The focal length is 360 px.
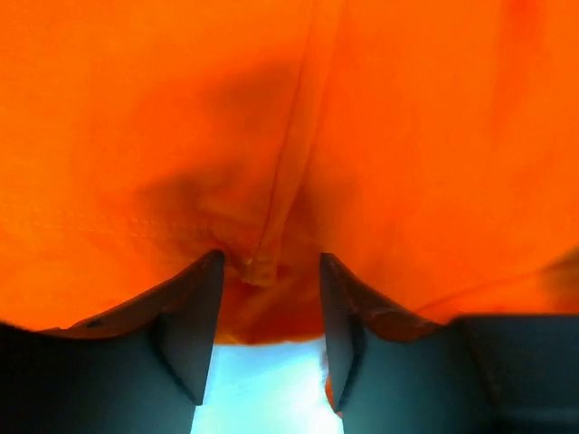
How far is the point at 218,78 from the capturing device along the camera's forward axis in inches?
4.86

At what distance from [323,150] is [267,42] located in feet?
0.14

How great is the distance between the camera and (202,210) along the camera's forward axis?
14.4 cm

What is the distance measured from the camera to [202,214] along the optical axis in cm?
14.5

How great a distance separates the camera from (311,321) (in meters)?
0.17

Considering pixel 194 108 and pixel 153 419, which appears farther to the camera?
pixel 194 108

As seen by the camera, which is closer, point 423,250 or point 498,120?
point 498,120

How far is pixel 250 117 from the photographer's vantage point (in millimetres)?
130

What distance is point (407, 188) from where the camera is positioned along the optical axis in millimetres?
152

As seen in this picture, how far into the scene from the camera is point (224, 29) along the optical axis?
0.12 m

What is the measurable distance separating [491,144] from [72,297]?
0.627ft

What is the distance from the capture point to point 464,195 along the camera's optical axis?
0.16m

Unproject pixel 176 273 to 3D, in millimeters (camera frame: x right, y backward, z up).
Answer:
(-46, -155, -23)

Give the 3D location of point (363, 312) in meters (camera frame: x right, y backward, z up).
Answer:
(0.019, -0.083, -0.021)

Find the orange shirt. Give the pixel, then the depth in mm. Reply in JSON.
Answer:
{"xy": [407, 136], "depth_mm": 141}

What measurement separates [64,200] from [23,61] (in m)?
0.05

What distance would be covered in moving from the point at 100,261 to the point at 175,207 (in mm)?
41

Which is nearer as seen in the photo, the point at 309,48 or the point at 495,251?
the point at 309,48
